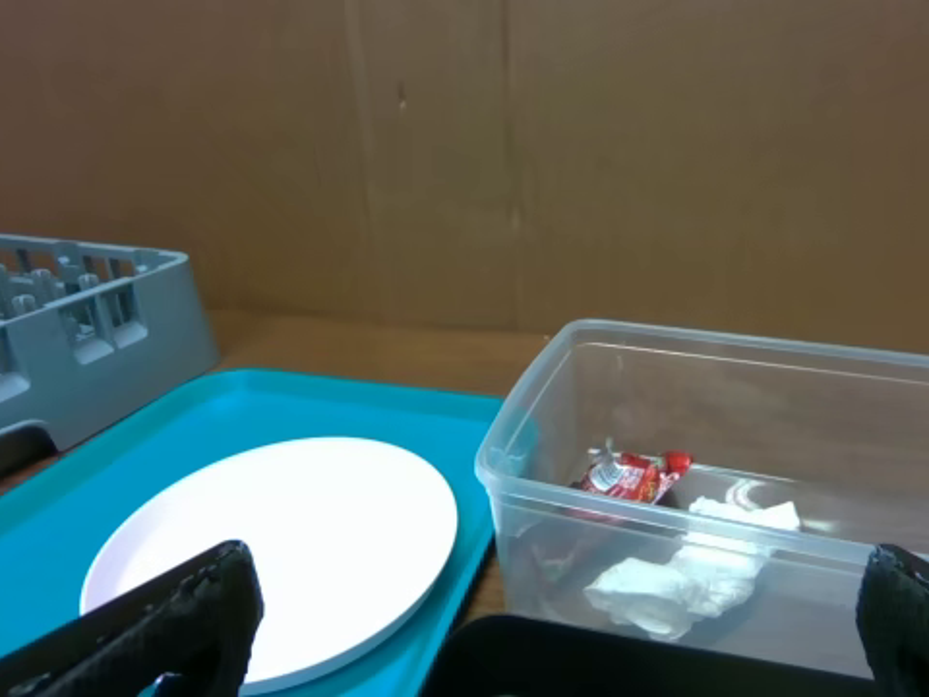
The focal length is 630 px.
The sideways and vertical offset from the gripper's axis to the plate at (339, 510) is 132 millimeters to the left and 176 millimeters down.
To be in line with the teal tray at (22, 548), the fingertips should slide 308 millimeters to the left.
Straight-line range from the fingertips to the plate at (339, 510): 318 millimeters.
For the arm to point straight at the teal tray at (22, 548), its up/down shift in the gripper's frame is 183 millimeters down.
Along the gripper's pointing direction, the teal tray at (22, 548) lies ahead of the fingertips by 203 millimeters.
